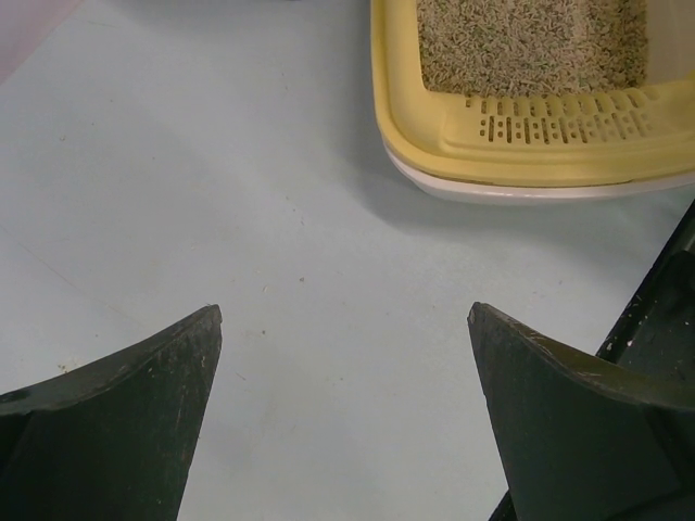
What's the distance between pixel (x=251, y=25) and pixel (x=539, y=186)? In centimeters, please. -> 37.0 centimeters
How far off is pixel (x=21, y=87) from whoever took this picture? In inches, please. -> 19.5 inches
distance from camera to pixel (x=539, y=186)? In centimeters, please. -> 30.9 centimeters
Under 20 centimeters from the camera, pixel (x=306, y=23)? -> nope
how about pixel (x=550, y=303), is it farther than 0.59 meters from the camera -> nope
